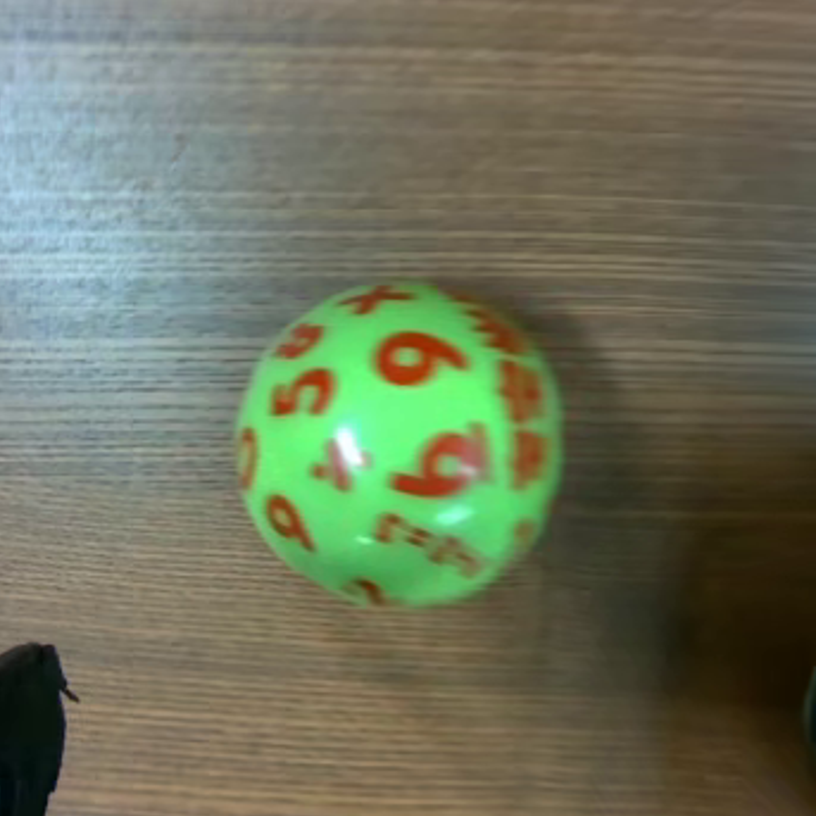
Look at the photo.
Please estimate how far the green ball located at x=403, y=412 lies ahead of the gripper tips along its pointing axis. The green ball located at x=403, y=412: 5 centimetres.
